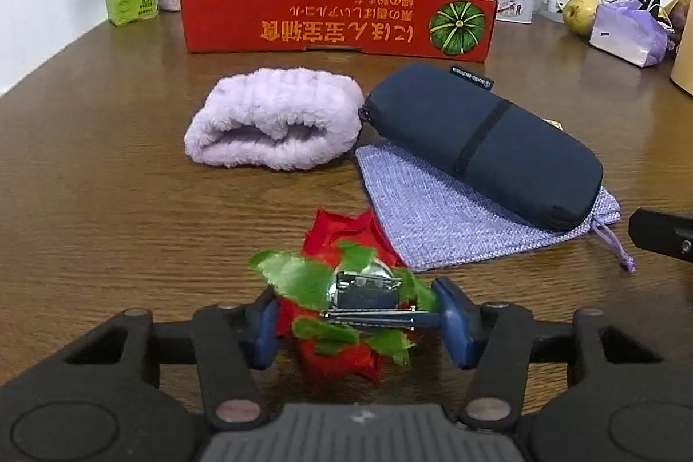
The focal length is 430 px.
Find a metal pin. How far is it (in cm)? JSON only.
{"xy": [367, 292], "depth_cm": 12.6}
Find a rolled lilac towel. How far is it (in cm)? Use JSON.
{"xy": [273, 126], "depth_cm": 22.2}
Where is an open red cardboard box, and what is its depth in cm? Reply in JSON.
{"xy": [339, 23], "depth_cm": 40.1}
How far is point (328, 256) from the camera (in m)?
0.132
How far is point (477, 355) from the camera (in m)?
0.098
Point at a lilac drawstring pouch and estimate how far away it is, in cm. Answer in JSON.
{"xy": [424, 212], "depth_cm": 21.4}
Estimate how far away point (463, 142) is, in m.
0.215
